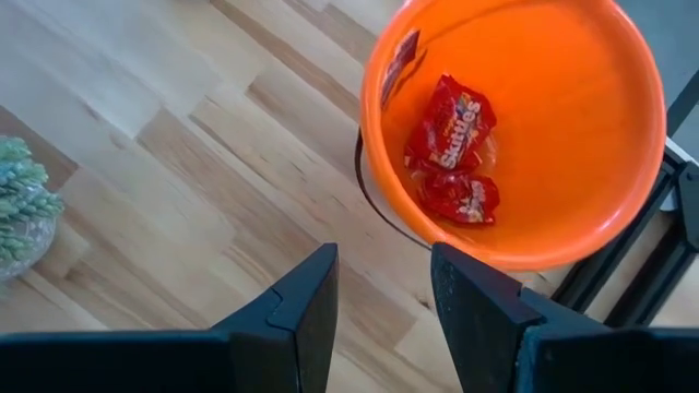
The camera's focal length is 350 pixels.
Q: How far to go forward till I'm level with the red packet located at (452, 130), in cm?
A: It's 20.1 centimetres.
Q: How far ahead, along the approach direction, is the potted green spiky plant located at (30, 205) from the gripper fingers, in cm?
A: I'd say 11.4 centimetres.
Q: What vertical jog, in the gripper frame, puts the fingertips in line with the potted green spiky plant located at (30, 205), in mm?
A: It's 30 millimetres down.
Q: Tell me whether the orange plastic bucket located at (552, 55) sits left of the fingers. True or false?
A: False
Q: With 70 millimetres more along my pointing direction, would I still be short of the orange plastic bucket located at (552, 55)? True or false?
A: True
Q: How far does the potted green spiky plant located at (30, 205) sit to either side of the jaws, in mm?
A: From here, 223 millimetres to the left.
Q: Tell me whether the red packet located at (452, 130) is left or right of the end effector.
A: Hmm, right.
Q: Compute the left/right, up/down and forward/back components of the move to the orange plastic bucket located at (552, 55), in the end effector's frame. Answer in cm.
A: Move the gripper 11.6 centimetres to the right, 6.2 centimetres up and 15.1 centimetres forward.
